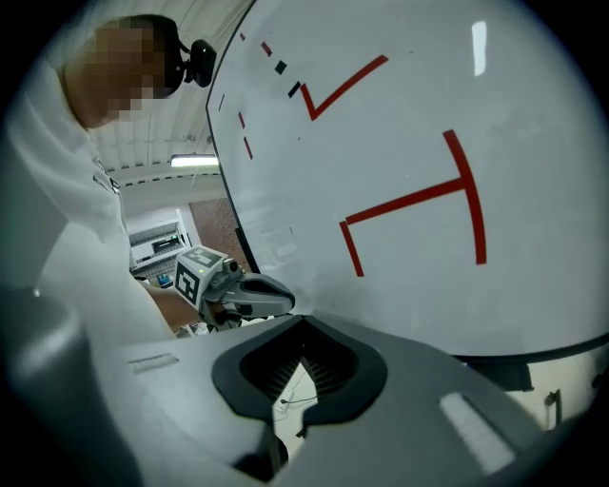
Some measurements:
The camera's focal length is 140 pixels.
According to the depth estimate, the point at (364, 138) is 0.12 metres from the camera.
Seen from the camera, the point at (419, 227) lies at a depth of 0.12 metres.
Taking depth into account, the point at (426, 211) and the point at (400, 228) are 0.03 metres apart.
